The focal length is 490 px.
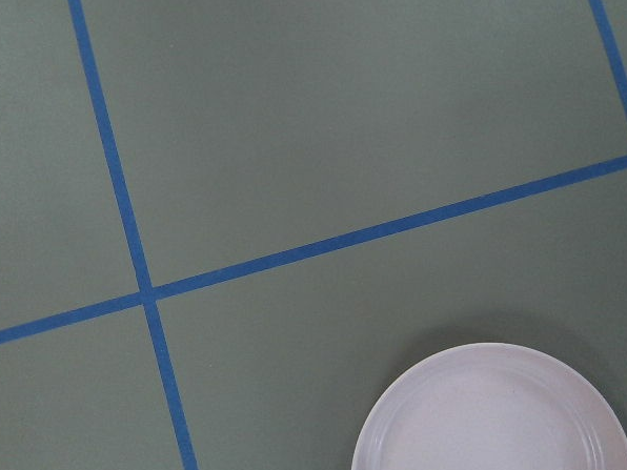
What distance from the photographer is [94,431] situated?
37.1 centimetres

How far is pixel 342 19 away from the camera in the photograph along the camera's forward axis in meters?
0.387

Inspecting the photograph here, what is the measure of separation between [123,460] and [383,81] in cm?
35.2

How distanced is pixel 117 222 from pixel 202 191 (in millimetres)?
70

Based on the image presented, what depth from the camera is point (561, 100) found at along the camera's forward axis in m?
0.377

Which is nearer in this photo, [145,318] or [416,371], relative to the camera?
[416,371]

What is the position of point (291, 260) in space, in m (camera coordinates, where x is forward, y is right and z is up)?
(0.376, -0.017, -0.019)

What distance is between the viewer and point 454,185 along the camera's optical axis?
376mm

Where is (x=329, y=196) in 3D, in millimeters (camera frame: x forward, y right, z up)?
(378, 13, 30)

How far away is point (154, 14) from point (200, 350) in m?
0.269

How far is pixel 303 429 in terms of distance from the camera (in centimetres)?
36.7

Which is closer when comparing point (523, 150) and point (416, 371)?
point (416, 371)

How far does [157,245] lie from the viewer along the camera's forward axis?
380mm

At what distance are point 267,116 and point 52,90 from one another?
0.173 meters

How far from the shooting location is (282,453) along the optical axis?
1.202 ft

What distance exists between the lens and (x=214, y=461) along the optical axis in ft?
1.206

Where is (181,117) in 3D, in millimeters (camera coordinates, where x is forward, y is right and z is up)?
(386, -104, 93)

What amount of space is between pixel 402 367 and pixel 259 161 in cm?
19.2

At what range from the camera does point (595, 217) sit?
371 millimetres

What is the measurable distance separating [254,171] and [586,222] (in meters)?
0.259
